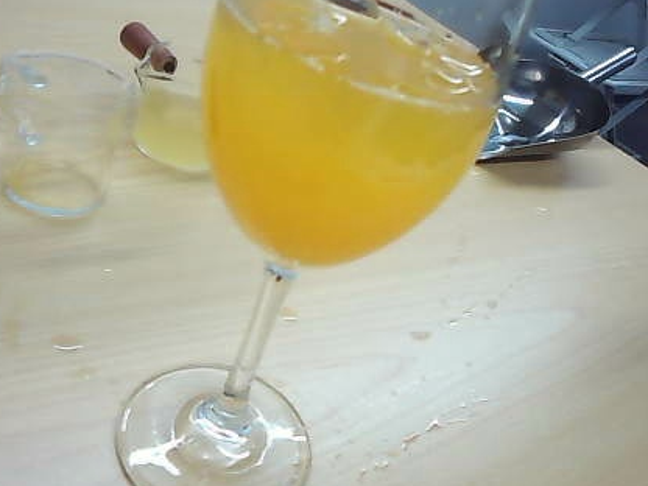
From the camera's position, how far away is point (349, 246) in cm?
19.1

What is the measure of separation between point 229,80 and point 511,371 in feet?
0.815

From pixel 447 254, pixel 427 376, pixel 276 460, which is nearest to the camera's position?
pixel 276 460

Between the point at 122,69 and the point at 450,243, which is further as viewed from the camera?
the point at 122,69

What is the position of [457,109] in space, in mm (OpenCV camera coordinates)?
(30, -30, 163)

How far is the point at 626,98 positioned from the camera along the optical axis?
321.6 centimetres

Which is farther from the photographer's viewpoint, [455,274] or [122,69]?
[122,69]

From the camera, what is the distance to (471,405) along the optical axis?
0.331 m

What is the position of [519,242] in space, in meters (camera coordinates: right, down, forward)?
(0.133, 0.000, 0.485)

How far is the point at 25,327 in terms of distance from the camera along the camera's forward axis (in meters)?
0.281

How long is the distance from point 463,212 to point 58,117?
269 millimetres

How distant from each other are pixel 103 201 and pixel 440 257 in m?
0.199

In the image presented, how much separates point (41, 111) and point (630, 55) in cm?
56.1

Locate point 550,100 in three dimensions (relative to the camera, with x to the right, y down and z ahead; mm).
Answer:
(211, -133, 668)

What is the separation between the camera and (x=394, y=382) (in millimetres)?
326

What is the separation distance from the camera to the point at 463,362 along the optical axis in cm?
35.6

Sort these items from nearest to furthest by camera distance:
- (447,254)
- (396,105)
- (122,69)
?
(396,105), (447,254), (122,69)

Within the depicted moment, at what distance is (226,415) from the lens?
276mm

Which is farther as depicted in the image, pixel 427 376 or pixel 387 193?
pixel 427 376

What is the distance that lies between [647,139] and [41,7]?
343.3cm

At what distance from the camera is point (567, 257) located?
1.604 ft

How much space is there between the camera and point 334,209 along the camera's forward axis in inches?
6.93

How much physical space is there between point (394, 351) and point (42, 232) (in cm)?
17.7
